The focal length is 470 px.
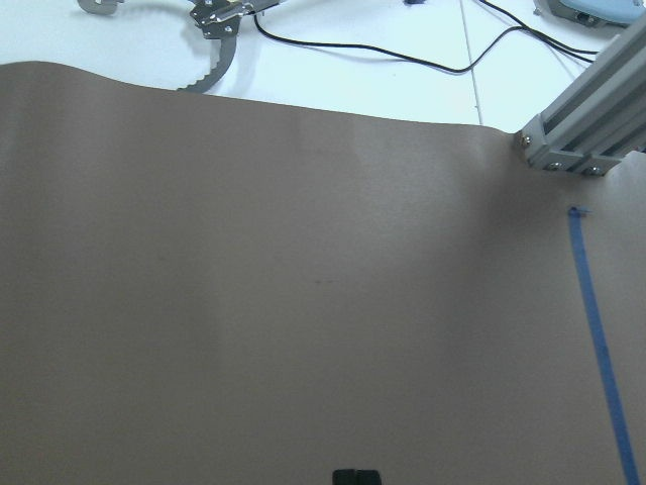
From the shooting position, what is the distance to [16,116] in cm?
27.8

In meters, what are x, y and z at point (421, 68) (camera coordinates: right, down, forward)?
(0.106, -0.191, 0.507)

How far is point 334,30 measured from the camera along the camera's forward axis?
0.500m

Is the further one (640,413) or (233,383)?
(640,413)

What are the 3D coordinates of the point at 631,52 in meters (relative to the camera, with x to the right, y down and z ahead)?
(0.171, -0.107, 0.259)

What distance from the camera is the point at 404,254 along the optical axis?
0.302 meters

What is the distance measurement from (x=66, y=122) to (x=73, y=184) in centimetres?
4.2

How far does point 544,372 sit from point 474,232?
9.8cm

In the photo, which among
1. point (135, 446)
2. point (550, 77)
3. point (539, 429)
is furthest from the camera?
point (550, 77)

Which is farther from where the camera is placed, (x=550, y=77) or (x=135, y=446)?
(x=550, y=77)

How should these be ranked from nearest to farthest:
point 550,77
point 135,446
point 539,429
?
point 135,446, point 539,429, point 550,77

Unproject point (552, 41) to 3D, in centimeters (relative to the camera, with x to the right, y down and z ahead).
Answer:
(27.7, -24.6, 56.6)

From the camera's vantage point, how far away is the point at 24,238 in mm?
255

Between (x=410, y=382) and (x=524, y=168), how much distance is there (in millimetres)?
183

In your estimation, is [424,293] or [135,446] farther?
[424,293]

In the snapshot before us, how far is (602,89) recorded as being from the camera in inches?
10.89

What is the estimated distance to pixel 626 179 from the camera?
36.5 cm

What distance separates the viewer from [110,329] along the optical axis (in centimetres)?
24.8

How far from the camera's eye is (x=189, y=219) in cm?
27.9

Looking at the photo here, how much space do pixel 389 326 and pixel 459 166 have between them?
0.431 feet

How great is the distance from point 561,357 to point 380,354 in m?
0.122

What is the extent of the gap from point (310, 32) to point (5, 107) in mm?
310

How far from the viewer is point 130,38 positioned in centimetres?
43.4
